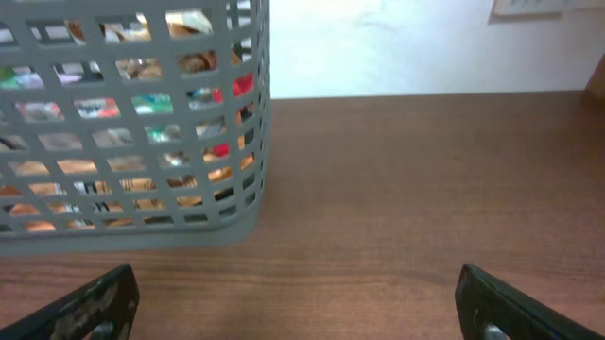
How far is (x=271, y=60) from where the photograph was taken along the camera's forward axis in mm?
572

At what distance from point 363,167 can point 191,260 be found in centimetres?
24.2

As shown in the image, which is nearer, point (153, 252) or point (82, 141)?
point (82, 141)

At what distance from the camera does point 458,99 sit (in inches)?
22.80

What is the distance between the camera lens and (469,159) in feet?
1.377

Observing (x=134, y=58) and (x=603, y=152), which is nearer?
(x=134, y=58)

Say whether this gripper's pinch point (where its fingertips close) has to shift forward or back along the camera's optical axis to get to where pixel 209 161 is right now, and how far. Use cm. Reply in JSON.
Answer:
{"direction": "forward", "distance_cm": 14.8}

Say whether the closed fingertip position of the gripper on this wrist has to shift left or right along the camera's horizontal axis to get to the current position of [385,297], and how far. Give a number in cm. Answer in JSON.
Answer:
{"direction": "right", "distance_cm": 7.3}

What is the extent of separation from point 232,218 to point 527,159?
39.9cm

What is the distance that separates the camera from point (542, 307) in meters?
0.068

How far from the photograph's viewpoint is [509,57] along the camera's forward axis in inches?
22.13

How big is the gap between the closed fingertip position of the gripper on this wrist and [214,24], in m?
0.157

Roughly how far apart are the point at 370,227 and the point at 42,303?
0.312m

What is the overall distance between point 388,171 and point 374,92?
0.257 metres

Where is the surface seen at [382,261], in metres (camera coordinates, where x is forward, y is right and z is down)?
(0.291, 0.079, 0.088)

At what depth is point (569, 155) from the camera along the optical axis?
419 mm

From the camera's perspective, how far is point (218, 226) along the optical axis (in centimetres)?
29.3

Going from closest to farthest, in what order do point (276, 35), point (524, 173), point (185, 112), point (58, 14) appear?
1. point (58, 14)
2. point (185, 112)
3. point (524, 173)
4. point (276, 35)

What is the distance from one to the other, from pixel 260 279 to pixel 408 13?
0.492 meters

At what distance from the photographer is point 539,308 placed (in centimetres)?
6.7

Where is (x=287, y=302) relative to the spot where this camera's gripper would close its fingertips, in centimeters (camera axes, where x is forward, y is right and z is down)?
(16.6, -1.0, 7.9)

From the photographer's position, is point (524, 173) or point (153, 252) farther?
point (524, 173)

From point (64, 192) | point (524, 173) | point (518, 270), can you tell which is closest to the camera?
point (64, 192)

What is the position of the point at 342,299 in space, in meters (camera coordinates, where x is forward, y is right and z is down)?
(0.261, 0.037, 0.112)

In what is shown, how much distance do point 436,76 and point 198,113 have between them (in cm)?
51.6

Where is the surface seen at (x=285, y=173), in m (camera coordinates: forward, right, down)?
(0.409, -0.018, 0.006)

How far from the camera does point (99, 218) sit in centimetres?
27.5
